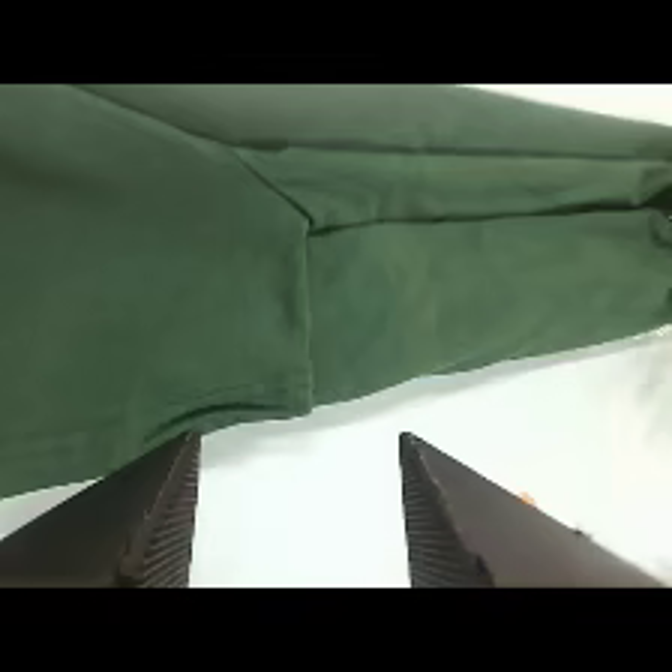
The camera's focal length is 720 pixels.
how far the point at [106, 106] from the point at [118, 412]
Use centimetres.
=> Roughly 12.4 centimeters in a straight line.
Tell me how far into the scene the point at [250, 109] sits, measured from the camera. Use centimetres.
=> Estimated at 33.3 centimeters.
I need the actual distance from the point at [157, 376] to the point at [169, 160], not the on-screen one. Use centimetres.
=> They're about 9.1 centimeters apart.
Next, the distance between the point at [250, 109] and the point at [319, 163]. Use centimetres.
=> About 4.1 centimeters.
